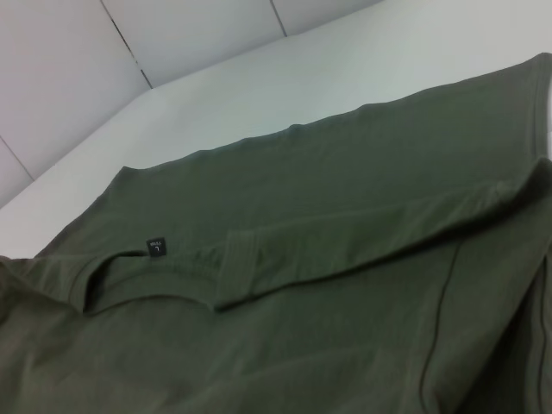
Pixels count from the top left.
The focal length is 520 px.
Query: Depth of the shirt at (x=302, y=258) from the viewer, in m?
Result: 0.352
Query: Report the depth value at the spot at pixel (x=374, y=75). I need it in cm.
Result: 62.4
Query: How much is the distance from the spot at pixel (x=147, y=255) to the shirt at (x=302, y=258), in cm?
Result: 18.0
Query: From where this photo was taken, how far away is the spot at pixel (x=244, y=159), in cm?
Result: 58.1
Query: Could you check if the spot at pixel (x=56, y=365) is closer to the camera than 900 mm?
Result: Yes
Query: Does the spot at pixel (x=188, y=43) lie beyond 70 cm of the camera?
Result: Yes
